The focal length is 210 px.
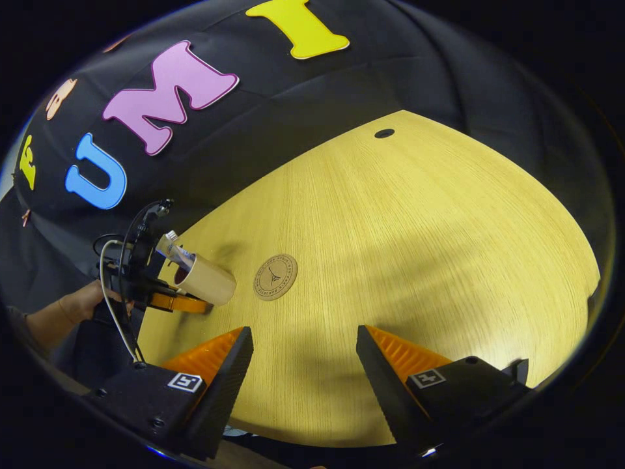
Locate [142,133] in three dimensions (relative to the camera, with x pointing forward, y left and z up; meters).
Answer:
(0.402, 0.501, 0.358)

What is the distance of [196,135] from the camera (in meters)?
0.484

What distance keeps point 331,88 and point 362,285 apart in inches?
22.63

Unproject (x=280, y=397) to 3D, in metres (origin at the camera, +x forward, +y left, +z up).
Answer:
(0.182, 0.034, -0.228)

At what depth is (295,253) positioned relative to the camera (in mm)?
348

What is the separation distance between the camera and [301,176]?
0.530 meters

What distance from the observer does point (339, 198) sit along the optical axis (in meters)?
0.383

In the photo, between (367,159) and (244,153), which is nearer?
(367,159)

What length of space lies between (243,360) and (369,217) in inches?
10.67

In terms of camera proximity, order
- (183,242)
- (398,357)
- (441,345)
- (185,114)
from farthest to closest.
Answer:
(183,242)
(185,114)
(441,345)
(398,357)

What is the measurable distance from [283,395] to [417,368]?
199 millimetres

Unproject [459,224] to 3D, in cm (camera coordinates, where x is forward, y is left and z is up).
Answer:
(21.9, -18.8, 1.6)

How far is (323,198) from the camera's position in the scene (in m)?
0.411

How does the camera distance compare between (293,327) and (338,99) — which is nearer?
(293,327)

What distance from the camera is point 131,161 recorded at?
17.99 inches

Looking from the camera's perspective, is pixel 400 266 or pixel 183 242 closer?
pixel 400 266

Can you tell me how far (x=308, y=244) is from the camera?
34.5cm

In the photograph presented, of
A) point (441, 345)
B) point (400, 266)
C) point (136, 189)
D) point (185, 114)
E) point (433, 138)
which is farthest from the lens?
point (136, 189)

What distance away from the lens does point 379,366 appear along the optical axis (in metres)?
0.089

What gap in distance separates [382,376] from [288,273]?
0.254m

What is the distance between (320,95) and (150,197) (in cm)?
70.0

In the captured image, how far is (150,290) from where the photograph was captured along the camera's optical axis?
0.853 feet

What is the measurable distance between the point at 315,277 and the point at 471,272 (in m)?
0.208
